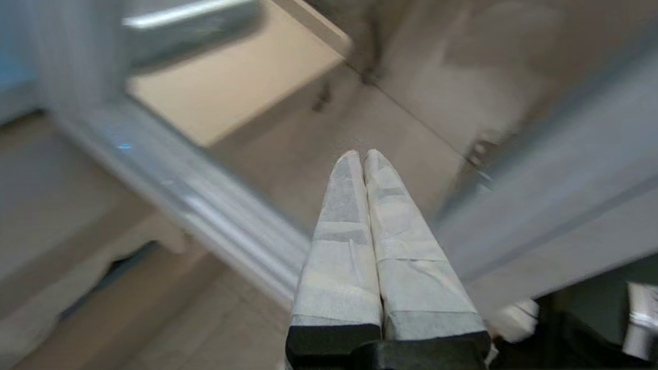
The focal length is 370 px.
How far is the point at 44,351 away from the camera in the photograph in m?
0.67

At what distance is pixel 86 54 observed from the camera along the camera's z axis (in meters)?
0.29

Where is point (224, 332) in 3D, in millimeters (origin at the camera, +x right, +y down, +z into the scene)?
(-347, 488, 1230)

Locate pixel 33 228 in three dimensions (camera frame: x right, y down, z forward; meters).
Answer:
(-0.257, 0.038, 0.322)

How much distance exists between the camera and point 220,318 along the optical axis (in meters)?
1.24

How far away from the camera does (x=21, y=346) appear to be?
613 millimetres

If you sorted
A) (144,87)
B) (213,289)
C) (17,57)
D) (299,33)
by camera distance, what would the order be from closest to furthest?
(17,57), (144,87), (299,33), (213,289)

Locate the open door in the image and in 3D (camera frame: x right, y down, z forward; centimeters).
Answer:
[239,218], at (-7.9, 2.9, 32.7)

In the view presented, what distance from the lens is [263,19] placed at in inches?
24.93

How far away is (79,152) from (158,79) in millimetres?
144

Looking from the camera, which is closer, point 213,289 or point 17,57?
point 17,57

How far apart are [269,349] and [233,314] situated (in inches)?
6.70

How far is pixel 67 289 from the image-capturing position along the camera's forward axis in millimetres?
629

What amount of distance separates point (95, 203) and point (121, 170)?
53mm

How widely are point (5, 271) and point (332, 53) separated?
1.756 feet

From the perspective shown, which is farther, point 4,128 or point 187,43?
point 187,43

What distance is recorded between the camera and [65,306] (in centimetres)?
66.2

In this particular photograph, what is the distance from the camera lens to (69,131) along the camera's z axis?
0.35 m
